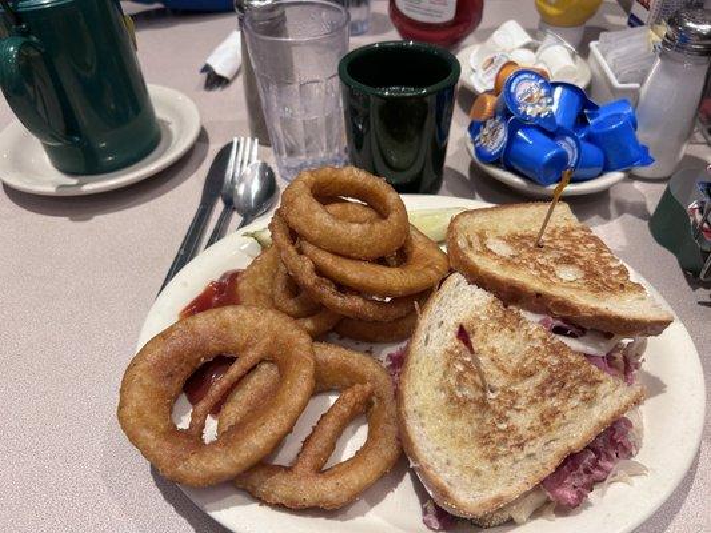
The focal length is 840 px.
### How much farther than the spot at 514,399 is the teal coffee mug at 399,111 from the camera, in centimeters? No need to be exact. Just the number.
11

### How much farther than the spot at 663,443 is the white plate at 542,189 from the camera, in centimeters? No need to be exact. Just the number.
17

### How much farther than the sandwich half at 502,407 is the spot at 44,0 from the camera, in centimeters? No need to be exact. Just the number.
11

### How much farther than the onion ring at 183,360 is the spot at 12,80 from the camera, in centimeters? No need to be exact. Just the number.
10

### Let me check the distance from the sandwich half at 502,407 to the onion ring at 183,360. [centimeters] No need to be exact. Just the number.
18

